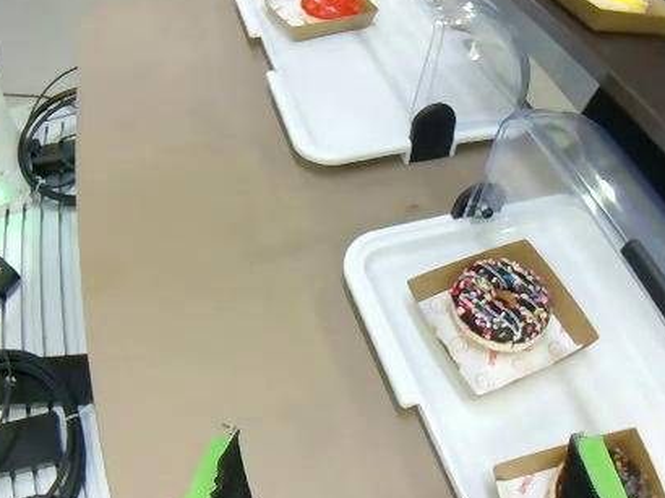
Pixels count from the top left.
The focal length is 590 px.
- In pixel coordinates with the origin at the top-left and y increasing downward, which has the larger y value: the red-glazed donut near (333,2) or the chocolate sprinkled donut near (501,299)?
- the chocolate sprinkled donut
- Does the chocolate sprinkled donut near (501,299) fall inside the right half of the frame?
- yes
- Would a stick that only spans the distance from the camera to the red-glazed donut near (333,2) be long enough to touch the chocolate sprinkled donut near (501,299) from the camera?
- yes
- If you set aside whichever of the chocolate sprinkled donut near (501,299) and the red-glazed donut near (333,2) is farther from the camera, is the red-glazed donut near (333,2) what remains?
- no
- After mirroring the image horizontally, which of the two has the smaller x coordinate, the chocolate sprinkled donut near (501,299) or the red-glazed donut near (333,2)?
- the chocolate sprinkled donut
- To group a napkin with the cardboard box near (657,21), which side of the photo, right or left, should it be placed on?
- right
